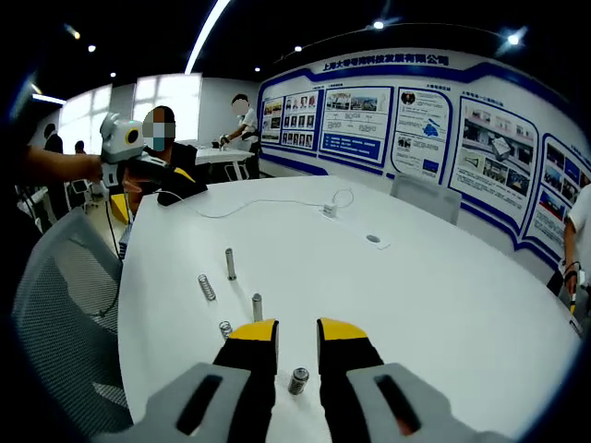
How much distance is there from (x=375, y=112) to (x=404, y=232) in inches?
82.66

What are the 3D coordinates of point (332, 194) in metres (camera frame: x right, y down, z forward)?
(0.154, -0.155, 0.865)

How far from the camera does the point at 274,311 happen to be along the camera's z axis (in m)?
0.266

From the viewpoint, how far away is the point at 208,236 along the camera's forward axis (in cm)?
42.9

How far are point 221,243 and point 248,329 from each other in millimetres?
358

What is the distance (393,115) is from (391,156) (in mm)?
509

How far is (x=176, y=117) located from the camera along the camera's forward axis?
3.182 meters

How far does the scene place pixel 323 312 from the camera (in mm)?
273

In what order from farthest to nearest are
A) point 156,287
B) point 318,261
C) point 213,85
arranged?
1. point 213,85
2. point 318,261
3. point 156,287

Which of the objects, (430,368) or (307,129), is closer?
(430,368)

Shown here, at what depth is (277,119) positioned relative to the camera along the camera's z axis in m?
3.654

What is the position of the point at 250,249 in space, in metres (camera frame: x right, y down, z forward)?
(-0.102, 0.045, 0.403)

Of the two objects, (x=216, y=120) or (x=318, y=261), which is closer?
(x=318, y=261)

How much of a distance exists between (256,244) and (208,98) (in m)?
4.704

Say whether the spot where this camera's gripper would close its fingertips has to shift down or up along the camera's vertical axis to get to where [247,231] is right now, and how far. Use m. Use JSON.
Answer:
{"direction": "up", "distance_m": 0.055}

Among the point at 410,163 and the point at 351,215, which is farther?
the point at 410,163

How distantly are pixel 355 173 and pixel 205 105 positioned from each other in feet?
12.142

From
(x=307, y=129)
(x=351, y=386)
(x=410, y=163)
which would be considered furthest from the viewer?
(x=307, y=129)

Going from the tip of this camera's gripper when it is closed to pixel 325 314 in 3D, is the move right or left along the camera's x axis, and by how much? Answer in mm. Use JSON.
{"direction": "right", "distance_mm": 36}

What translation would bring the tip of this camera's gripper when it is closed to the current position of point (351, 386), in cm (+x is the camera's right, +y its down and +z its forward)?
(1.3, -1.1, -8.0)

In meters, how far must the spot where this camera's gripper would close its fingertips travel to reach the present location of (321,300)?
0.181

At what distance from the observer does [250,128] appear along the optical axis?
2.465 metres

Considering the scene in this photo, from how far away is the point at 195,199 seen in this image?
2.097ft

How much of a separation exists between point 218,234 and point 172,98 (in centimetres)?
462.3

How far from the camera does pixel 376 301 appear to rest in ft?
0.979

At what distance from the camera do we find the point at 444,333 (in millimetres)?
222

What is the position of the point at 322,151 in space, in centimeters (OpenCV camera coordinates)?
(37.4, -120.8, 288.6)
